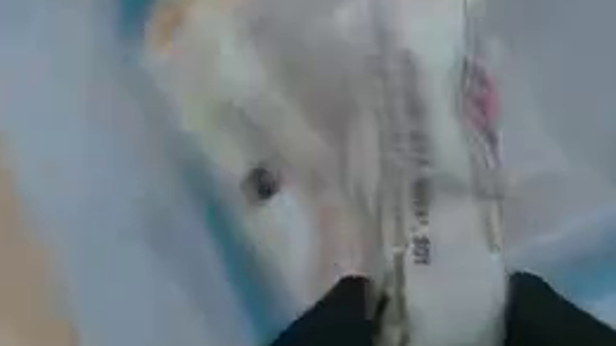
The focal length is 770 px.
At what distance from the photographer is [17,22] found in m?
0.18

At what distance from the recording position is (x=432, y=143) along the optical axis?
0.10 meters

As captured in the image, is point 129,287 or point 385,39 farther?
point 129,287

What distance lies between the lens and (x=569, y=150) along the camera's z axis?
0.564 feet

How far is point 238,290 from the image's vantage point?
179 mm

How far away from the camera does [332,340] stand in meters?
0.08

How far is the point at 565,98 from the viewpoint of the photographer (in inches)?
6.77

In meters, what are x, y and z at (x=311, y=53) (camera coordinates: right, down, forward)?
(0.001, -0.027, 0.177)

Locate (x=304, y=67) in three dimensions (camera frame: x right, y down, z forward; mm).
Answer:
(0, -24, 177)

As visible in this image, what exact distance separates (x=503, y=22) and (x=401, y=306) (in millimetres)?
97

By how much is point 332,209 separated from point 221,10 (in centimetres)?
5.2

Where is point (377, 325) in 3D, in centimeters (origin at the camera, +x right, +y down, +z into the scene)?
(0.9, 1.9, 9.7)

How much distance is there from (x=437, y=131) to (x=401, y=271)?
0.061ft

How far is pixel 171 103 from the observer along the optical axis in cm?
18.0

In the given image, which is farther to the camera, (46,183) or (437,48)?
(46,183)

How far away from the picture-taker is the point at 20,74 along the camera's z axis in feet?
0.60

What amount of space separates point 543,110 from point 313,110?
52 mm

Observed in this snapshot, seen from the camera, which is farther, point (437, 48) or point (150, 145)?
point (150, 145)

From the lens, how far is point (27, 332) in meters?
0.18

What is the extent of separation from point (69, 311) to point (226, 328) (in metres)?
0.04
